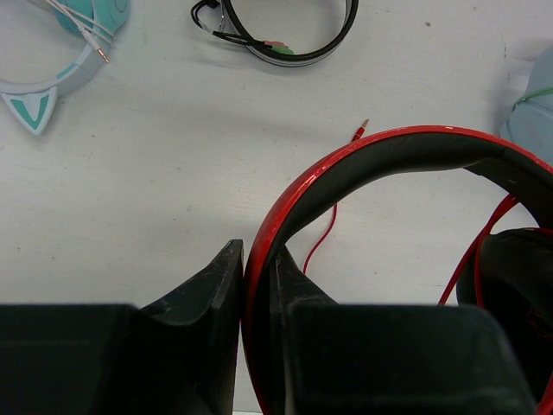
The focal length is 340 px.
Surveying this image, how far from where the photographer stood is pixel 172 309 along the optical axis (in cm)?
7.4

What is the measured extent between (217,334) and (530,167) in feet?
0.50

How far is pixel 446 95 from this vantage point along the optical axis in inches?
16.52

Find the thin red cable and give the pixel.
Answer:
(334, 216)

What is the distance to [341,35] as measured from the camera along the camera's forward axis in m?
0.36

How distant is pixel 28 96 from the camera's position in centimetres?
32.4

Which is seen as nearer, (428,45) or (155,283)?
(155,283)

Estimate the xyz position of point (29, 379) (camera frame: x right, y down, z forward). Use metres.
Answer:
(-0.021, 0.015, 0.030)

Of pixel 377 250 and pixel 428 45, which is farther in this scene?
pixel 428 45

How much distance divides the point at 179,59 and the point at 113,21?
0.07m

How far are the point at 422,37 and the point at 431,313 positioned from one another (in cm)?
48.4

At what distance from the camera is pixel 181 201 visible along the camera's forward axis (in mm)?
362

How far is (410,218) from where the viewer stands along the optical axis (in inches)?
15.70

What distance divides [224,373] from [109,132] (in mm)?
339

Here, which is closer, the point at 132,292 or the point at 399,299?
the point at 132,292

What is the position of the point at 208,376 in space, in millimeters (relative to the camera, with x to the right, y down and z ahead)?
(-12, 32, 66)

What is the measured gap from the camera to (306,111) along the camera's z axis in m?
0.39

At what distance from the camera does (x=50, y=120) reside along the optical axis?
13.76 inches
